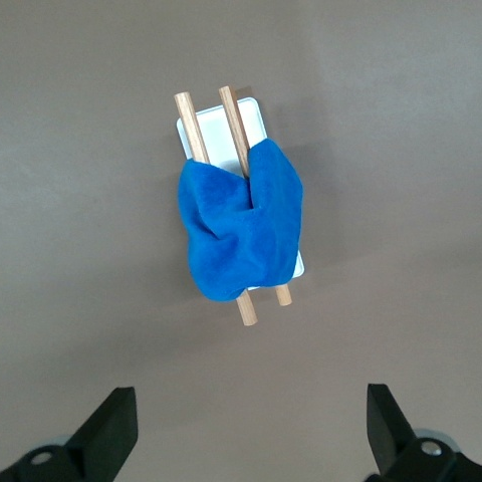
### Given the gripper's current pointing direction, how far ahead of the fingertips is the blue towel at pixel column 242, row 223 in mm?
About 182 mm, forward only.

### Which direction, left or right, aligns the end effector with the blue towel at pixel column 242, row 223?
The blue towel at pixel column 242, row 223? left.

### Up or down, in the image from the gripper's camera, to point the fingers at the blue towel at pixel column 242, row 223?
Up, in the image.

